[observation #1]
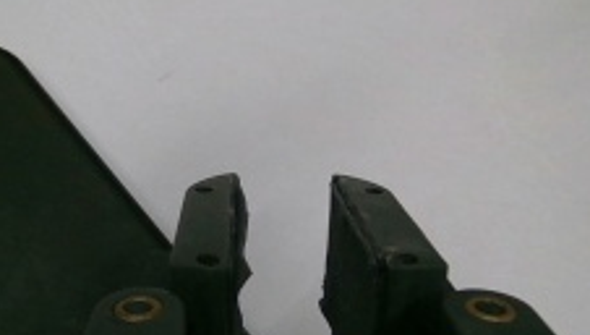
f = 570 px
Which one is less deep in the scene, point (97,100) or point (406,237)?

point (406,237)

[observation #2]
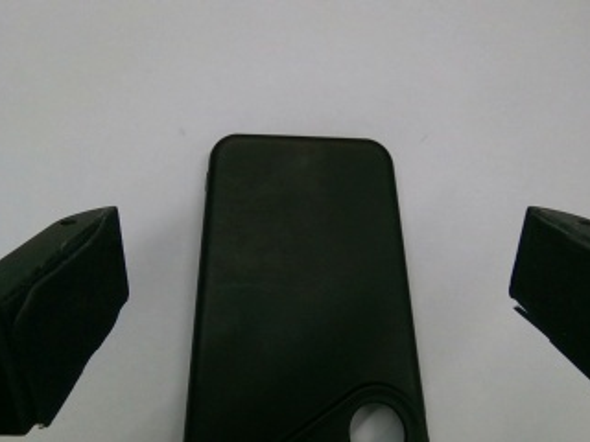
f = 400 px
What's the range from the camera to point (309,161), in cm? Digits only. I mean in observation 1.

16.4

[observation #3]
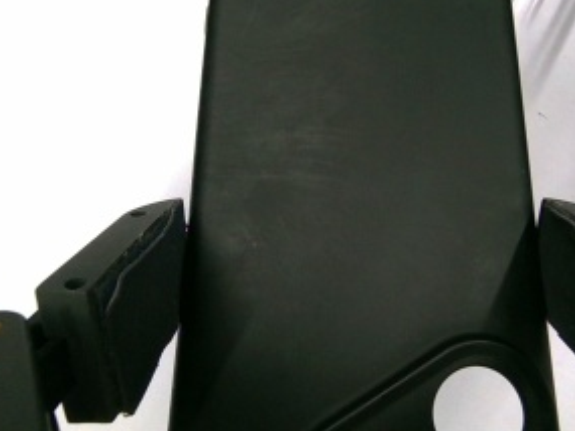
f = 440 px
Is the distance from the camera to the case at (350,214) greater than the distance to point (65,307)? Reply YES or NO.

YES.

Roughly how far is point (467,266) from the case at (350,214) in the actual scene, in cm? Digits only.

2.5

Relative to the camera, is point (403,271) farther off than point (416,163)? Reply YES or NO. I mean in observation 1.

NO.

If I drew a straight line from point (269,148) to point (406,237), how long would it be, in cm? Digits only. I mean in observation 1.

8.3

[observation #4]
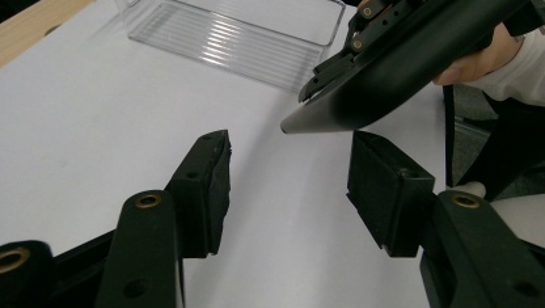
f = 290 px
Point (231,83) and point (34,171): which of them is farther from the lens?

point (231,83)

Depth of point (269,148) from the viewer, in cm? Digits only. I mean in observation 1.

16.3

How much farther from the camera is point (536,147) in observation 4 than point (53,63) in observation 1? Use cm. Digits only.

23.5

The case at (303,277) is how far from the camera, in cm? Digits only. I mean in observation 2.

14.7

